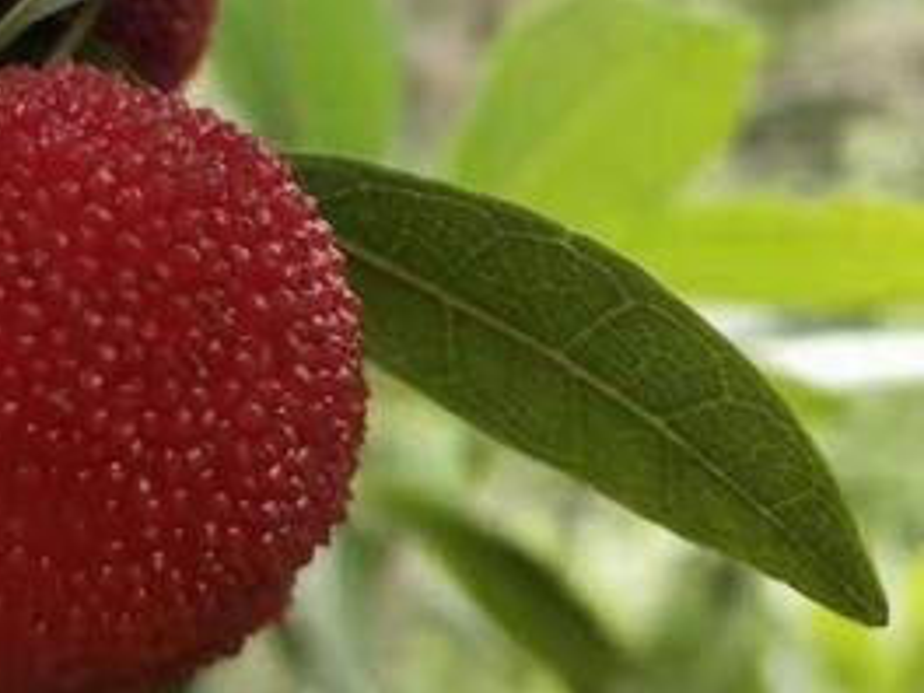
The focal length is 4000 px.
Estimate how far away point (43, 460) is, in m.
0.161
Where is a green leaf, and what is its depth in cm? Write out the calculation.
Position in the image: (589, 376)
Edge pixels: (295, 166), (883, 600)
Apparent size = √((883 − 295)² + (600 − 166)²) = 731 px
True size ≈ 3.2 cm
Distance from the camera = focal length × true size / apparent size = 4000 × 3.2 / 731 = 17.5 cm
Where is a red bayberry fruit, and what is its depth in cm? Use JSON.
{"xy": [54, 390], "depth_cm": 16.1}
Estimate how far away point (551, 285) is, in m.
0.174
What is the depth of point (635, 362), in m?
0.173
